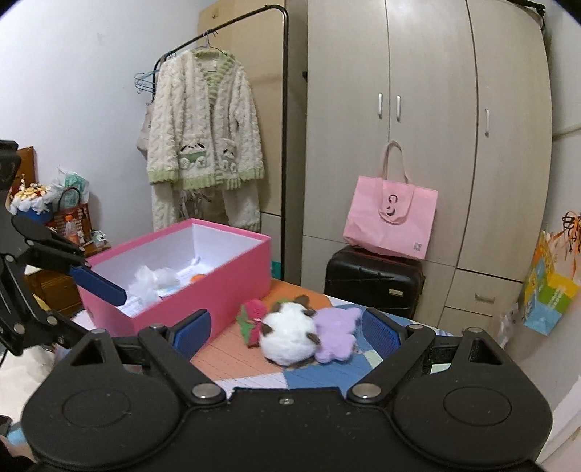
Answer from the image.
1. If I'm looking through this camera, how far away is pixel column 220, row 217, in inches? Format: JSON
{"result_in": 62.4}
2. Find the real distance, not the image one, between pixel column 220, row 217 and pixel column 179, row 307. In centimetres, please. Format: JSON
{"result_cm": 133.6}
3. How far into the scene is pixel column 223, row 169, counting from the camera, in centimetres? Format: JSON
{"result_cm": 116.7}
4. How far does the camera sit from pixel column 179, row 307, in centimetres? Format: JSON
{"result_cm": 30.6}
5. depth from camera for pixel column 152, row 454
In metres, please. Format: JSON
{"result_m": 0.035}
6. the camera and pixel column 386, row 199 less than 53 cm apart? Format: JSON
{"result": false}
